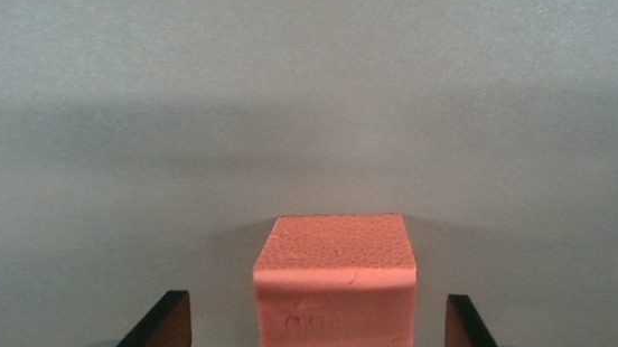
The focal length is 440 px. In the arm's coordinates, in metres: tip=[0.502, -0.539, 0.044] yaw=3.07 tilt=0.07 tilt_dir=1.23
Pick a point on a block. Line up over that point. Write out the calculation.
Block: pixel (334, 275)
Where the gripper would land: (318, 318)
Error right in the picture ~ 0.007 m
Error up in the picture ~ 0.021 m
Picture right, in the arm's axes = (cos(yaw), sin(yaw)) = (cos(3.07), sin(3.07)) = (-0.997, 0.072)
Picture up, in the arm's axes = (-sin(yaw), cos(yaw)) = (-0.072, -0.997)
Move = error right * picture right + error up * picture up = 0.007 * (-0.997, 0.072) + 0.021 * (-0.072, -0.997) = (-0.008, -0.020) m
Target = tip + move = (0.502, -0.539) + (-0.008, -0.020) = (0.494, -0.559) m
Length of the move = sqrt((-0.008)**2 + (-0.020)**2) = 0.022 m
Lined up to begin with (within 0.02 m)? 0.022 >= 0.02, so no
